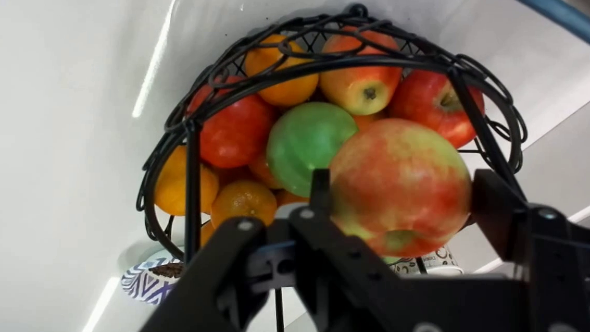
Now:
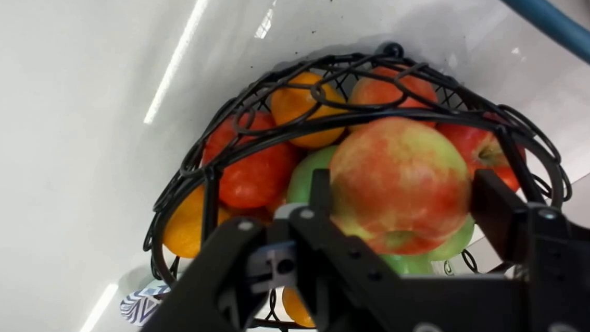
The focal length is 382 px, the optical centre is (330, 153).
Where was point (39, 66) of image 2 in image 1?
[23, 44]
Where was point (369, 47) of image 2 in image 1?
[335, 9]
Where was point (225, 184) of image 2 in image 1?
[208, 143]
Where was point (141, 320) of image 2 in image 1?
[142, 295]
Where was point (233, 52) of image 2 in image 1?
[207, 20]
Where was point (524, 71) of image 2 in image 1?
[484, 26]
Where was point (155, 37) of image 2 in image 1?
[131, 9]
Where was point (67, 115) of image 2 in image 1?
[54, 91]
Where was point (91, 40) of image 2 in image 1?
[71, 15]
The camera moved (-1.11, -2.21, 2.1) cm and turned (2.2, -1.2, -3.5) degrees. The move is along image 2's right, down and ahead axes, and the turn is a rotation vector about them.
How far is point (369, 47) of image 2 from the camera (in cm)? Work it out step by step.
In image 1: (335, 9)
Lens distortion: small
With the camera's turn undone = (335, 9) rotated by (-2.2, 1.2, 3.5) degrees = (351, 26)
Disparity in y = 26 − 47 = -21 px
Pixels from centre = 26 − 153 = -127 px
Depth = (focal length × move down − pixels from centre × move ahead) / disparity = (382 × (-2.21) − (-127) × 2.1) / (-21) = (-844.22 − (-266.7)) / (-21) = -577.52 / (-21) = 27.5 cm
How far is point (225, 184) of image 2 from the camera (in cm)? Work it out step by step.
In image 1: (208, 143)
Lens distortion: small
With the camera's turn undone = (208, 143) rotated by (-2.2, 1.2, 3.5) degrees = (217, 151)
Disparity in y = 151 − 184 = -33 px
Pixels from centre = 151 − 153 = -2 px
Depth = (focal length × move down − pixels from centre × move ahead) / disparity = (382 × (-2.21) − (-2) × 2.1) / (-33) = (-844.22 − (-4.2)) / (-33) = -840.02 / (-33) = 25.5 cm
